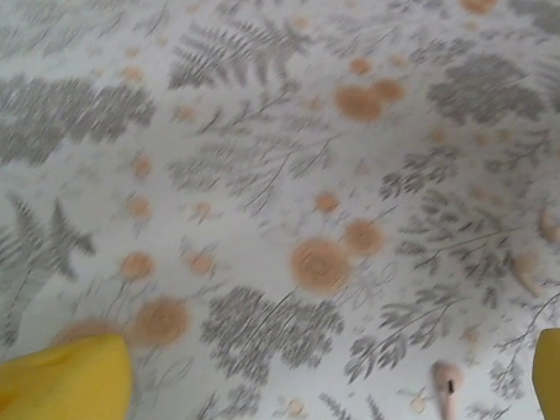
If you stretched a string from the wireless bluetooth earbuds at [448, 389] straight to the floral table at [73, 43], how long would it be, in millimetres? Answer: 387
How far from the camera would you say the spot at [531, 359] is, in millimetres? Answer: 314
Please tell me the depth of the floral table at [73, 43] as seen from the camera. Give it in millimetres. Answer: 407
